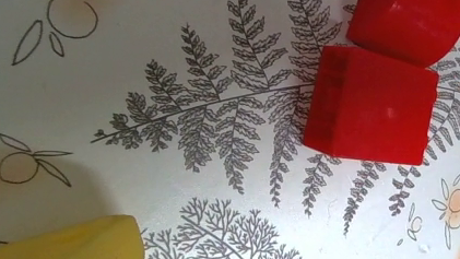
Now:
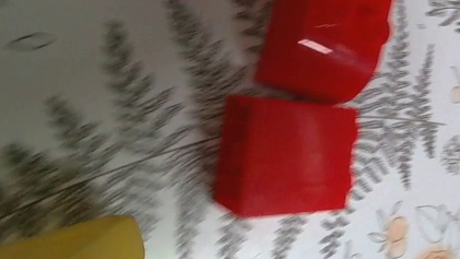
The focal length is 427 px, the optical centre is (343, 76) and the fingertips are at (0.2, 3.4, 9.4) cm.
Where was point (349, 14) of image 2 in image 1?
out of view
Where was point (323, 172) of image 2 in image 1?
[406, 126]
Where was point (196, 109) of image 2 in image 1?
[295, 56]
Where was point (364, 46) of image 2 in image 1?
[452, 13]
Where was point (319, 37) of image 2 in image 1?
out of view
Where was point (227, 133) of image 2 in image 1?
[320, 81]
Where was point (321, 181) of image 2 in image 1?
[403, 135]
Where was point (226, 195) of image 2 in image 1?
[315, 137]
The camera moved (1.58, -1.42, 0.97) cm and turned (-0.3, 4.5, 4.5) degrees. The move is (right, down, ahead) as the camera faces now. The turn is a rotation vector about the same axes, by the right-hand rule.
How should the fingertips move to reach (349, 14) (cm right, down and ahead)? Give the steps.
Match in image 1: out of view, so can't triangulate
Depth by eye ≈ 12.3 cm
Right of the camera = (x − centre x) × depth / focal length = (349 − 343) × 12.3 / 427 = 0.2 cm
Down from the camera = (y − centre y) × depth / focal length = (14 − 76) × 12.3 / 427 = -1.8 cm
Offset = (right, down, depth) − fingertips = (0.2, -1.8, 12.3) − (0.2, 3.4, 9.4) = (0.0, -5.2, 2.9) cm
If I closed now, would that point be between the fingertips? no
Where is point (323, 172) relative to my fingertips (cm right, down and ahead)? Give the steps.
Match in image 1: (406, 126)
Lens distortion: small
With the camera's turn undone = (406, 126) rotated by (0.3, -4.5, -4.5) degrees = (376, 120)
Disparity in x = 376 − 323 = 53 px
Pixels from centre = 376 − 343 = 33 px
Depth = (focal length × move right − pixels from centre × move ahead) / disparity = (427 × 1.58 − 33 × 0.97) / 53 = (674.66 − 32.01) / 53 = 642.65 / 53 = 12.1 cm
Right of the camera = (x − centre x) × depth / focal length = (323 − 343) × 12.1 / 427 = -0.6 cm
Down from the camera = (y − centre y) × depth / focal length = (172 − 76) × 12.1 / 427 = 2.7 cm
Offset = (right, down, depth) − fingertips = (-0.6, 2.7, 12.1) − (0.2, 3.4, 9.4) = (-0.8, -0.7, 2.7) cm
If I closed now, would that point be between the fingertips? no
